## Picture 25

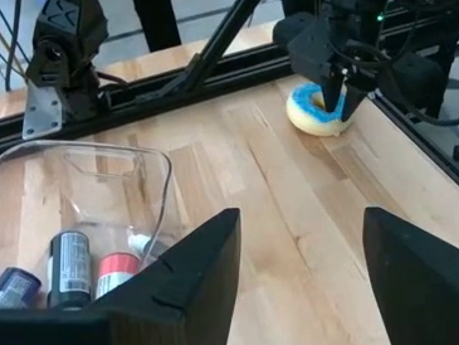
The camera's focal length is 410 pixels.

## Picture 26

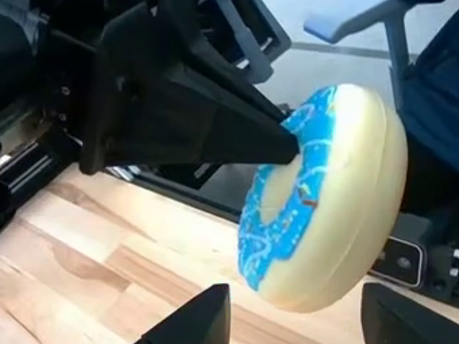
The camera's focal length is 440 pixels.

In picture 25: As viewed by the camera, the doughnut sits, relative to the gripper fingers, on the right.
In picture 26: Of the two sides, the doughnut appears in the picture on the right.
